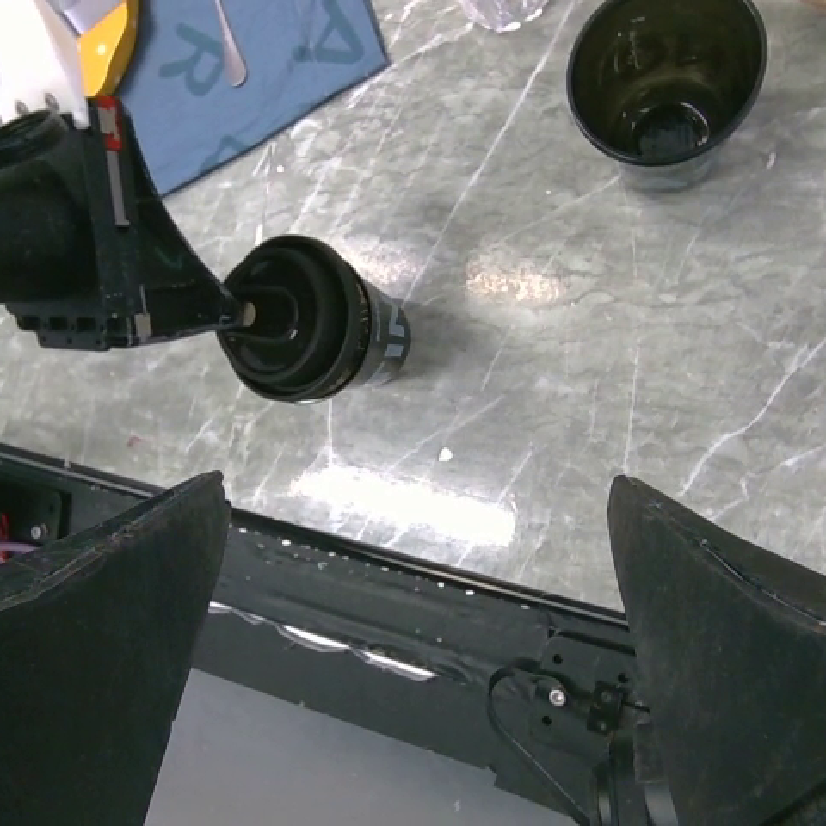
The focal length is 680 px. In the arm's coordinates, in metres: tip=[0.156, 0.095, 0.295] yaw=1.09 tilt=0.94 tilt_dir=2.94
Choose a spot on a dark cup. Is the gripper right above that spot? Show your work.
Dark cup: at (663, 76)
Where the gripper would land: (602, 443)
Error right in the picture ≈ 0.040 m
Error up in the picture ≈ 0.208 m
Picture right, in the arm's axes = (cos(yaw), sin(yaw)) = (cos(1.09), sin(1.09)) = (0.462, 0.887)
Picture up, in the arm's axes = (-sin(yaw), cos(yaw)) = (-0.887, 0.462)
Move = error right * picture right + error up * picture up = 0.040 * (0.462, 0.887) + 0.208 * (-0.887, 0.462) = (-0.166, 0.132) m
New position = tip + move = (0.156, 0.095) + (-0.166, 0.132) = (-0.010, 0.227) m
Distance to move = sqrt((-0.166)^2 + 0.132^2) = 0.212 m
Lined up (within 0.02 m)? 0.212 >= 0.02, so no
